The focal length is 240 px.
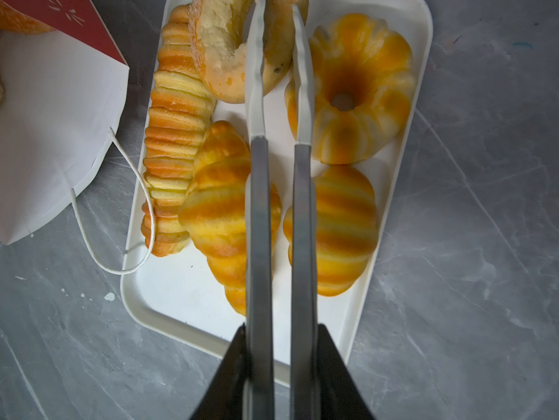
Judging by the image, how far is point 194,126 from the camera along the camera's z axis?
0.195m

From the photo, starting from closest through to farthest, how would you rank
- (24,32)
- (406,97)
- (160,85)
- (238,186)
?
(406,97) → (238,186) → (160,85) → (24,32)

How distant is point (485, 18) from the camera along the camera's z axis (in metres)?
0.169

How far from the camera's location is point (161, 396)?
0.816 feet

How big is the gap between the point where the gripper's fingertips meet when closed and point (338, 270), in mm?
74

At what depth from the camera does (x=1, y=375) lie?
295 millimetres

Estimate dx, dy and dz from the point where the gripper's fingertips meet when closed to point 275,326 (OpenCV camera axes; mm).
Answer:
(-2, 50, 118)

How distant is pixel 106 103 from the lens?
0.731 feet

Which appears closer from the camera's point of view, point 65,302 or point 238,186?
point 238,186

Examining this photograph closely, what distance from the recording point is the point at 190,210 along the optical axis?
0.563 ft

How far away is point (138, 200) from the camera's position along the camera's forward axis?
0.225m

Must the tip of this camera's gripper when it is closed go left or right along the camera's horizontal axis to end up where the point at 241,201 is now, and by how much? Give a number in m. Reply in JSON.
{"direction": "left", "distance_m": 0.026}

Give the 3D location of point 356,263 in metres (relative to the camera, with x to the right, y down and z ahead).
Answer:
(0.052, 0.033, 0.158)

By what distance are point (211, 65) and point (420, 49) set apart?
15.3 centimetres

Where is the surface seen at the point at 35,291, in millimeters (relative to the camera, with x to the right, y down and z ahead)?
(-283, 88, 275)

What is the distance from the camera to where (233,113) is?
20.9 centimetres

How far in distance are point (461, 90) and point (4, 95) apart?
0.436 m

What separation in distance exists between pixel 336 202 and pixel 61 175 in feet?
0.875

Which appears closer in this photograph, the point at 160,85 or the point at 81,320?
the point at 160,85

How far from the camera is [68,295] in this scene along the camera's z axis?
26.6cm

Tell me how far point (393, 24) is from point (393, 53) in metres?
0.062

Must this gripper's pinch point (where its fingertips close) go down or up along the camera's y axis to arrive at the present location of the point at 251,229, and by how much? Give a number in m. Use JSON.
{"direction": "up", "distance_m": 0.042}

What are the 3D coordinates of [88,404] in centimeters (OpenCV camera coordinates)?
(-21.4, 20.3, 27.0)

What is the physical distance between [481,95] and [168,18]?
268 millimetres

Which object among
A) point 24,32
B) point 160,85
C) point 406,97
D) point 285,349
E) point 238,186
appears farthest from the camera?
point 24,32

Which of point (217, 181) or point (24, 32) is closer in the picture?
point (217, 181)

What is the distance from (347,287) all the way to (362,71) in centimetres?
13.8
